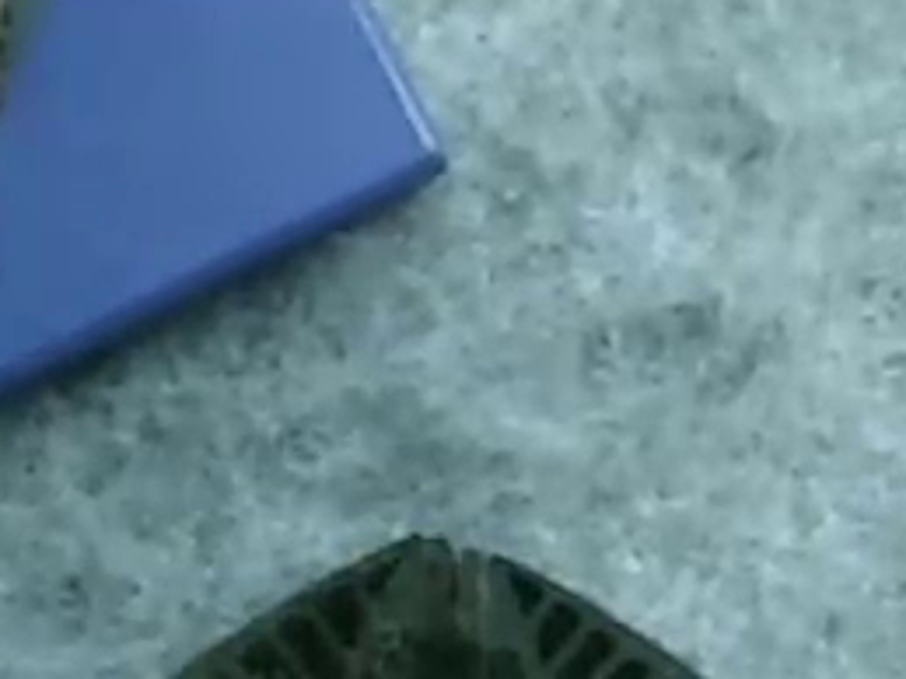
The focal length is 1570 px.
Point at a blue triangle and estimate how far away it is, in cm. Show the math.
Location: (173, 78)
Opposite edges: (18, 39), (418, 187)
Size in the image = sqrt((418 - 18)^2 + (187 - 39)^2) = 427 px
Physical size ≈ 3.3 cm
Distance = focal length * physical size / size in the image = 1570 * 3.3 / 427 = 12.1 cm
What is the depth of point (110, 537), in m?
0.129
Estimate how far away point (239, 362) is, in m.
0.130
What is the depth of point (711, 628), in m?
0.129
